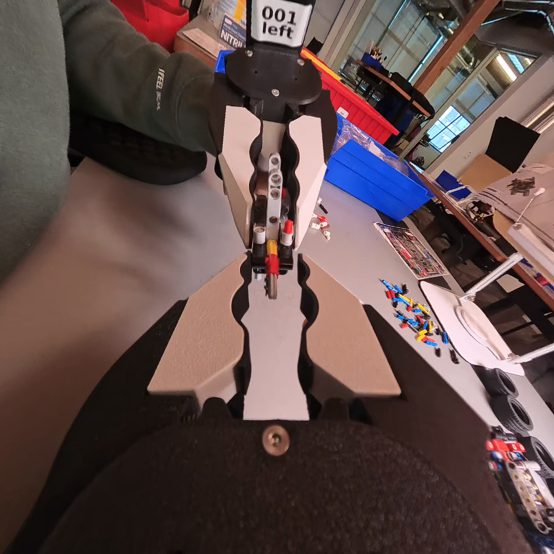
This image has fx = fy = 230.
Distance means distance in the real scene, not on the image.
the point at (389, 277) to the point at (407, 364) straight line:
390mm
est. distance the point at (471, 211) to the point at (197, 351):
2445mm
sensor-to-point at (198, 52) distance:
563mm
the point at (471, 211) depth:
1859mm
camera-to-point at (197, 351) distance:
73mm
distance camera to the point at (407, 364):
70mm
